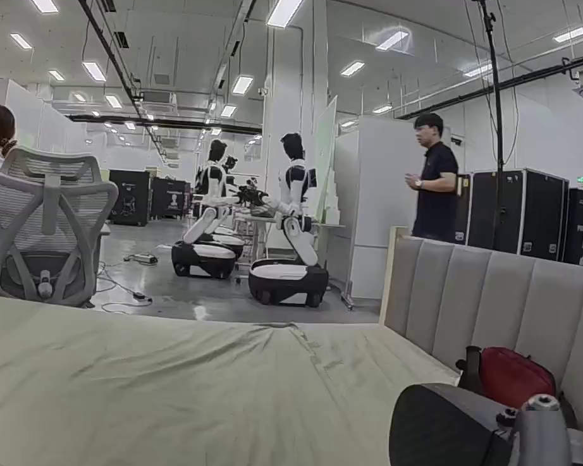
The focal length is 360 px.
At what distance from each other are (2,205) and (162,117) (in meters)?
7.874

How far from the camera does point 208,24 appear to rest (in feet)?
22.645

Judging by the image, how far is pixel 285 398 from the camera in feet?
2.541

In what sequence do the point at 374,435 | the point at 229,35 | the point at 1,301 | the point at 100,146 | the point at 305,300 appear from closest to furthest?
the point at 374,435
the point at 1,301
the point at 305,300
the point at 229,35
the point at 100,146

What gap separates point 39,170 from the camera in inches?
38.31

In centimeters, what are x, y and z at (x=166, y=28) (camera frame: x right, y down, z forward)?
(-262.1, -467.9, 695.6)

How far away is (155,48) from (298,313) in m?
7.571

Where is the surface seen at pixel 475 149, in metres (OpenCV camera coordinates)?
(4.171, -1.711, 7.354)

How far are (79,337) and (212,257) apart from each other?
9.708ft

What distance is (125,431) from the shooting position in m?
0.537

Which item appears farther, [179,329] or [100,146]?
[100,146]

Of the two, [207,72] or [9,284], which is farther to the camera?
[207,72]

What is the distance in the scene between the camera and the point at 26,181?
0.936 m

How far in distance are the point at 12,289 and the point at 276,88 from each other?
228.99 inches

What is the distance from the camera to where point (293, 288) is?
3151mm

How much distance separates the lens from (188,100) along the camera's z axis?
26.573ft

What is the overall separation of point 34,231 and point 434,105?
30.753 feet

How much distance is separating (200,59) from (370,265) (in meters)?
6.958

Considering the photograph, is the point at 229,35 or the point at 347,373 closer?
the point at 347,373

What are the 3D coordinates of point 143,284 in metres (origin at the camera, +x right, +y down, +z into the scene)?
(-1.410, 0.515, 3.248)

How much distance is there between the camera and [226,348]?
100.6 cm

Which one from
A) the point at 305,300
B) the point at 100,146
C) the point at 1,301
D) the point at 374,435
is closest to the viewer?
the point at 374,435

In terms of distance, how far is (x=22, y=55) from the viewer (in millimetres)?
6108
